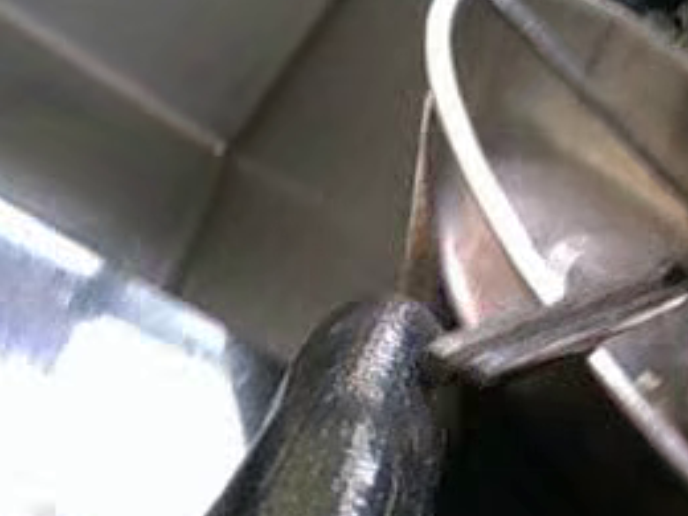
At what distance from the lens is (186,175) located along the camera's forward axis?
1.932 feet

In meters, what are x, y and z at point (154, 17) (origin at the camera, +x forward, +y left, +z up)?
(0.591, 0.098, 0.127)

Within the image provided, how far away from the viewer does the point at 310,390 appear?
0.08 meters

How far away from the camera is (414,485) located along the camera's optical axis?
0.07 metres

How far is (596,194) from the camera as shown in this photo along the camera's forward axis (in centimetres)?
23.9

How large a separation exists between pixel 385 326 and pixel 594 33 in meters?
0.18

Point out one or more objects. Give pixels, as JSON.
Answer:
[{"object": "thin metal handle", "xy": [559, 326]}]

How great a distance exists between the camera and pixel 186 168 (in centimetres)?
59.5

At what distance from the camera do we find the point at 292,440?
0.232 feet

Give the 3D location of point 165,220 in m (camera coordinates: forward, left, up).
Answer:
(0.556, 0.089, 0.018)

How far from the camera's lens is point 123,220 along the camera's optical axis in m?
0.54

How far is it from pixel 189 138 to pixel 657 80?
1.262 ft

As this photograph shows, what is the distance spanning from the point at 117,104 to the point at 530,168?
0.41 m

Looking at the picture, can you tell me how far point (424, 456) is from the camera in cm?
7.6
